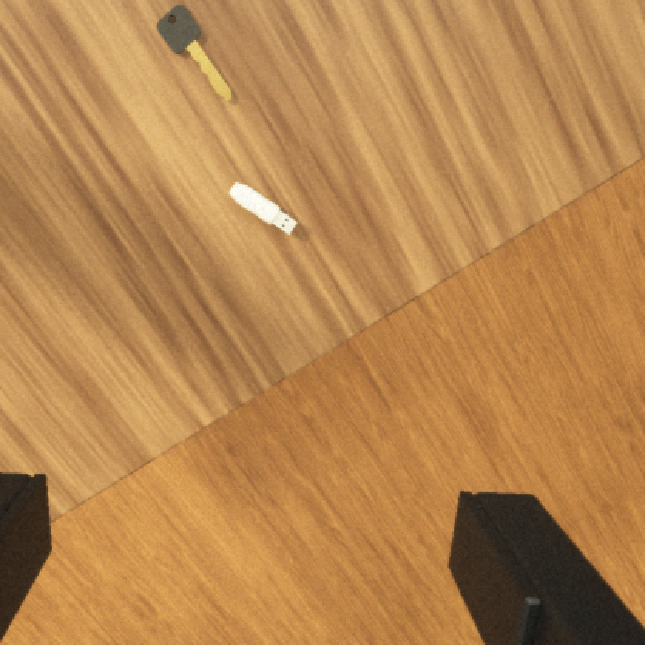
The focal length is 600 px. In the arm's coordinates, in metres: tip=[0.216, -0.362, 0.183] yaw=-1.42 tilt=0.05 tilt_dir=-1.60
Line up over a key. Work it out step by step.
Key: at (187, 39)
Where the gripper would land: (240, 268)
Offset right in the image ≈ -0.030 m
Offset up in the image ≈ 0.119 m
Image right, in the arm's axes = (cos(yaw), sin(yaw)) = (cos(-1.42), sin(-1.42)) = (0.150, -0.989)
Image up, in the arm's axes = (-sin(yaw), cos(yaw)) = (0.989, 0.150)
Move = offset right × image right + offset up × image up = -0.030 × (0.150, -0.989) + 0.119 × (0.989, 0.150) = (0.113, 0.048) m
Target = tip + move = (0.216, -0.362) + (0.113, 0.048) = (0.329, -0.314) m
Length of the move = √(0.113² + 0.048²) = 0.123 m
Lined up already (within 0.02 m)? 0.123 ≥ 0.02, so no
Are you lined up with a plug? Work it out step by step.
Plug: at (261, 207)
Where the gripper would land: (240, 268)
Offset right in the image ≈ 0.011 m
Offset up in the image ≈ 0.037 m
Image right, in the arm's axes = (cos(yaw), sin(yaw)) = (cos(-1.42), sin(-1.42)) = (0.150, -0.989)
Image up, in the arm's axes = (-sin(yaw), cos(yaw)) = (0.989, 0.150)
Move = offset right × image right + offset up × image up = 0.011 × (0.150, -0.989) + 0.037 × (0.989, 0.150) = (0.038, -0.005) m
Target = tip + move = (0.216, -0.362) + (0.038, -0.005) = (0.254, -0.367) m
Length of the move = √(0.038² + (-0.005)²) = 0.038 m
Lined up (within 0.02 m)? 0.038 ≥ 0.02, so no
